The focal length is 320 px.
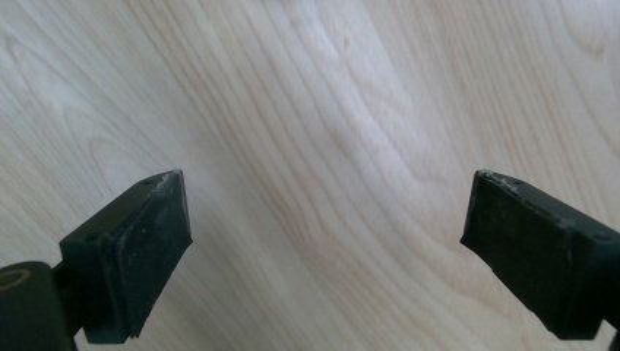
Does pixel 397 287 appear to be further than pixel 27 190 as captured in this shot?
Yes

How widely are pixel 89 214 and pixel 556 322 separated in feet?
0.563

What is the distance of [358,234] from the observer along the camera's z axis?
16.2cm

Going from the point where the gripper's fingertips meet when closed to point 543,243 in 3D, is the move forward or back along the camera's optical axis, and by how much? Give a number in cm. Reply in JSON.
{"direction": "back", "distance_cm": 4.5}

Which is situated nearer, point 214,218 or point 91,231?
point 91,231

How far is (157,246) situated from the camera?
7.7cm

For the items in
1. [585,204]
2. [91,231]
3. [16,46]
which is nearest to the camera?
[91,231]

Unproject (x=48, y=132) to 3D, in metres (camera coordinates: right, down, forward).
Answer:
(-0.110, -0.018, 0.134)

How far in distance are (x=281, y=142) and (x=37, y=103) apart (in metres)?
0.102

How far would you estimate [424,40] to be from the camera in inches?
5.55

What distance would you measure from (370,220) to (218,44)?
0.107 m

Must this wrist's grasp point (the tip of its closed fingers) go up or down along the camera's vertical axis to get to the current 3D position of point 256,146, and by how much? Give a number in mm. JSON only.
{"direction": "up", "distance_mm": 19}

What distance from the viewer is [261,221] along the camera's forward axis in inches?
6.09

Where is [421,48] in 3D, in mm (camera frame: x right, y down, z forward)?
(50, -57, 142)

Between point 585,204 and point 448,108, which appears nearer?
point 448,108

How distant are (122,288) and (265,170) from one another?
9.1 centimetres

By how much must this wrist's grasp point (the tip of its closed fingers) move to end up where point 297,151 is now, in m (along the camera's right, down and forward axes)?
(-0.014, -0.018, 0.035)

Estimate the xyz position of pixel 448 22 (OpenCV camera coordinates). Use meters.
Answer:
(0.062, -0.068, 0.140)

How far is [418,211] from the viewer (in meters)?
0.163

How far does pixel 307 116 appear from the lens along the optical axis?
14.4 cm

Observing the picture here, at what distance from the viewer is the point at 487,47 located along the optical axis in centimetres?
14.5

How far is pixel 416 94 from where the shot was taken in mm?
147

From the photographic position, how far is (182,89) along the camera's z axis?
0.135 m

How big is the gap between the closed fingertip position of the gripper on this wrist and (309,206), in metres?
0.045

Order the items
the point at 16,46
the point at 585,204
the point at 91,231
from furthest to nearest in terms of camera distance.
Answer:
the point at 585,204 > the point at 16,46 > the point at 91,231

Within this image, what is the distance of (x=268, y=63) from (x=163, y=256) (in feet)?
0.297

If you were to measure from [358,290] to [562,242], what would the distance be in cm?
12.1
